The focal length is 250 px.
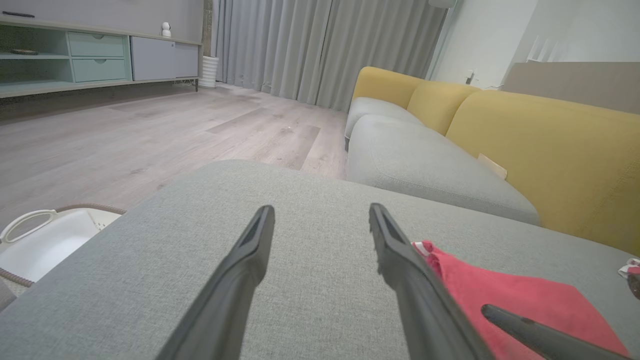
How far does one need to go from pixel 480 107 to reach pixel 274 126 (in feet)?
5.085

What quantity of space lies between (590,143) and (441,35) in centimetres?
323.7

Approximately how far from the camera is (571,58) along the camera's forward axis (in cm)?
140.2

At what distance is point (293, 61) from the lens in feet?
11.695

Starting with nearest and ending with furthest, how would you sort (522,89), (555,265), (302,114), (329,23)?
(555,265)
(522,89)
(302,114)
(329,23)

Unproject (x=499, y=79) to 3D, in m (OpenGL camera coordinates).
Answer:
(1.293, 0.796, -1.706)

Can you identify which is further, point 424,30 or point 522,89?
point 424,30

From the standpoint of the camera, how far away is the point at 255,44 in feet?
11.576

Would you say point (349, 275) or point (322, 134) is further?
point (322, 134)

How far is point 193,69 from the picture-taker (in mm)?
2613

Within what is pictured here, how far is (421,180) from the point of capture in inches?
28.72

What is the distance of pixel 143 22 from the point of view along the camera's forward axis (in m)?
2.205

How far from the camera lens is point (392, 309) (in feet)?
0.816

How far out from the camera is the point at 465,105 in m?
1.508

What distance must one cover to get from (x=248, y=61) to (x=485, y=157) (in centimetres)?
357.3

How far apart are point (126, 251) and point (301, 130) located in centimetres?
209.4

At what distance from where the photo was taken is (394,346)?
0.217 meters

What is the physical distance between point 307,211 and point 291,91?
3746 mm

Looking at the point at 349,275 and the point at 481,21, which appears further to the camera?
the point at 481,21

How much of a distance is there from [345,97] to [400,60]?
0.907 m

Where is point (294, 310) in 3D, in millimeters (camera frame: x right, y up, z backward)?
(-23, -113, -229)

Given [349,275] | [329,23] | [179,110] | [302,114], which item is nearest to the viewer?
[349,275]

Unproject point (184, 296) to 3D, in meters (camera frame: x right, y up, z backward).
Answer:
(-0.124, -0.097, -0.221)
